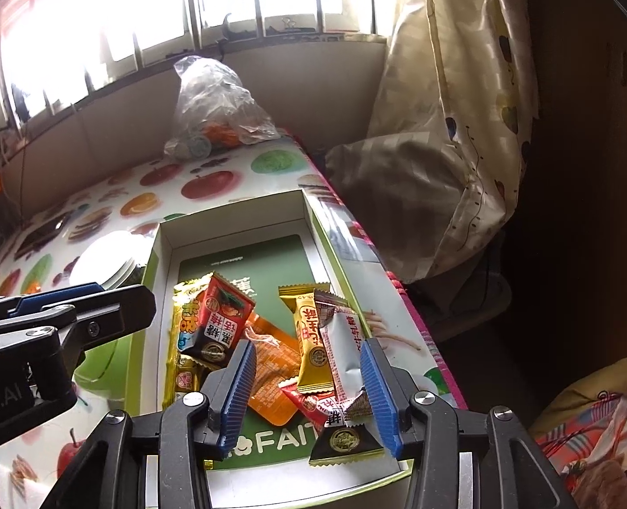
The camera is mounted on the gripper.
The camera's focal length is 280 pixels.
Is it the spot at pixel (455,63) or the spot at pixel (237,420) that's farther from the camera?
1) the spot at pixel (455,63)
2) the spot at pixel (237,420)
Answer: 1
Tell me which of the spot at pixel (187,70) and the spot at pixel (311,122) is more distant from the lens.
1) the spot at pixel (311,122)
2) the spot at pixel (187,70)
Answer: 1
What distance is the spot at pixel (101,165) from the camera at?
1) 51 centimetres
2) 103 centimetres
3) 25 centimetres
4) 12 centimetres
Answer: 1
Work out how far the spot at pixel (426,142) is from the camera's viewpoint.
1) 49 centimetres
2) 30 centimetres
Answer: 1
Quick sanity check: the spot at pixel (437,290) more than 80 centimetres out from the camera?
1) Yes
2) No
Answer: 2
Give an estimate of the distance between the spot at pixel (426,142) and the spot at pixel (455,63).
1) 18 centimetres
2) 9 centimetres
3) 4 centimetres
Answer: 1
